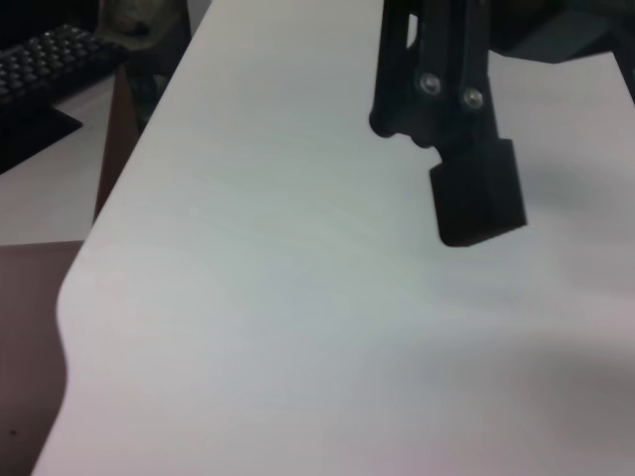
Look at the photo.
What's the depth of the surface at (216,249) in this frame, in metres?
0.285 m
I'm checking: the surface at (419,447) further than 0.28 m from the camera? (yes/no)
no
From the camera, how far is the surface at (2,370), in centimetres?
64.8 cm
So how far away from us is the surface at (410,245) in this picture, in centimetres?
28.8 cm
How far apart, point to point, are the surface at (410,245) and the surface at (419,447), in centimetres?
10.0 cm
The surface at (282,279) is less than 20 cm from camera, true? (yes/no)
no
